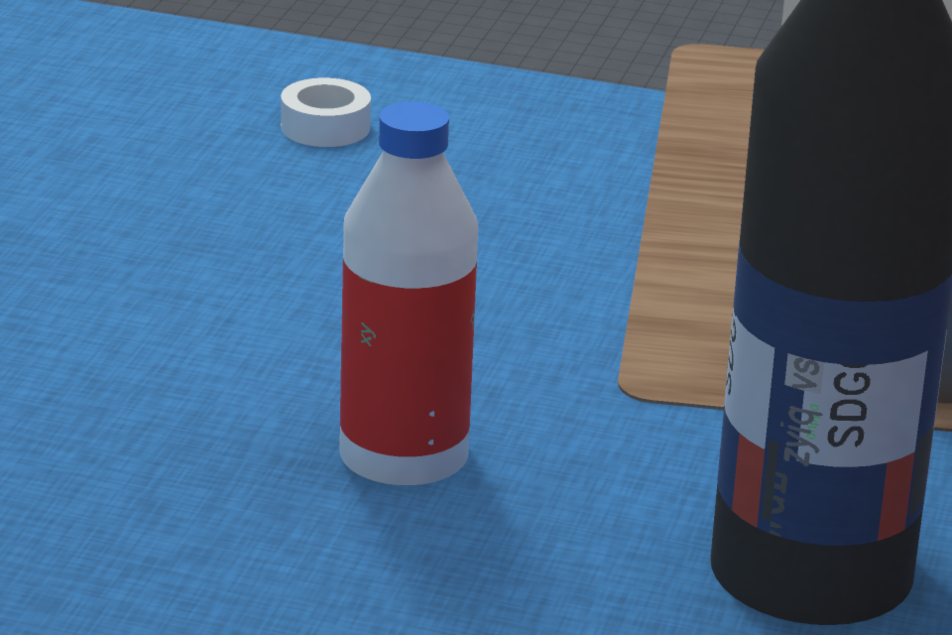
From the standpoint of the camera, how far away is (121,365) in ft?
4.623

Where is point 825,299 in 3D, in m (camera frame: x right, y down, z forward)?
(0.138, -0.007, 1.169)

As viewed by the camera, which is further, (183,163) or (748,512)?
(183,163)

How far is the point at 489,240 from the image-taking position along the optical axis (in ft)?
5.040

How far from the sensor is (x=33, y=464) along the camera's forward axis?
1.329 m

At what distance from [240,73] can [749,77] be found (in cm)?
29.6

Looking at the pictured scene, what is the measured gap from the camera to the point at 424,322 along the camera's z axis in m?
1.286

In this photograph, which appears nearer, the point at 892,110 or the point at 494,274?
the point at 892,110

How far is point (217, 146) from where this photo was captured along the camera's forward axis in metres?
1.622

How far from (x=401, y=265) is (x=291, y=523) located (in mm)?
125

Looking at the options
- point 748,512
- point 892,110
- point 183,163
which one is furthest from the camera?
point 183,163

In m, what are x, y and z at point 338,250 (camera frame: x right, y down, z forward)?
(-0.071, -0.034, 1.520)

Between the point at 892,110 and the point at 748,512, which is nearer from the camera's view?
the point at 892,110

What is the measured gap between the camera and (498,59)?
4.019 m

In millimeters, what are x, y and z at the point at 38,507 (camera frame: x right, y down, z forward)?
(-192, 83, 1298)

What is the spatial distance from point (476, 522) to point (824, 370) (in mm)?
195

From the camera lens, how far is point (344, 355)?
131.5 centimetres

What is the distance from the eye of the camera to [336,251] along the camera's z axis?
151.9cm

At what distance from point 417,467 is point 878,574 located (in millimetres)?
216

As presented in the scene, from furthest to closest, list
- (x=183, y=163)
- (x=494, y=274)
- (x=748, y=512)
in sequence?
(x=183, y=163) → (x=494, y=274) → (x=748, y=512)

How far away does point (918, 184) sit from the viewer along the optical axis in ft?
3.761

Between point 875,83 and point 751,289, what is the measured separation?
0.357 feet

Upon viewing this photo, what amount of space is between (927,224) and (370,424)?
0.286 meters
